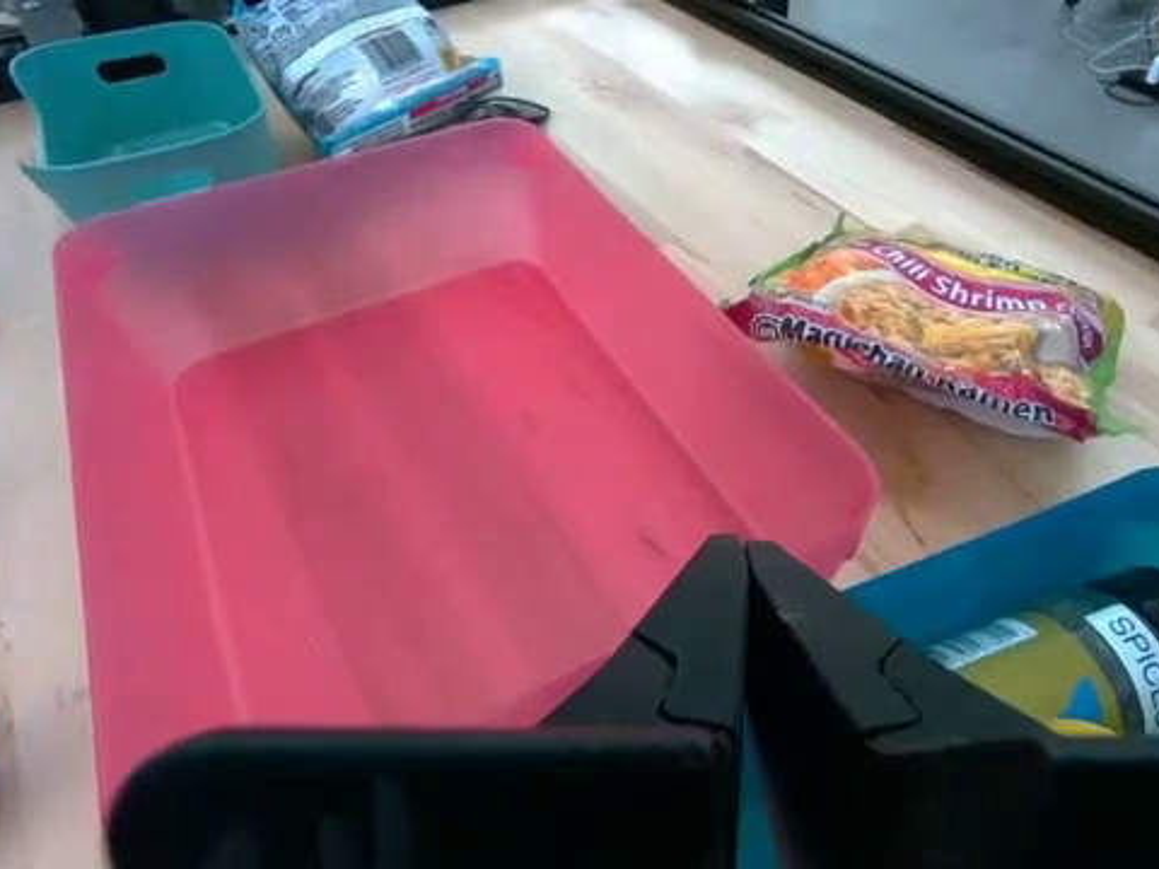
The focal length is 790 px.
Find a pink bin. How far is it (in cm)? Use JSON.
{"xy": [433, 459], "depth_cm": 30.2}
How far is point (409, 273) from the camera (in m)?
0.36
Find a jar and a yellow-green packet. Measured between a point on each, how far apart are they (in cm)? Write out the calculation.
Jar: pixel (1107, 657), depth ≈ 19.4 cm
Yellow-green packet: pixel (938, 327), depth ≈ 28.9 cm
Offset across the image ≈ 9.6 cm
Depth offset = 28.9 − 19.4 = 9.5 cm
Distance = √(offset across the image² + depth offset²) = √(9.6² + 9.5²) = 13.5 cm
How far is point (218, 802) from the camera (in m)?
0.03
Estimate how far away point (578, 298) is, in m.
0.35
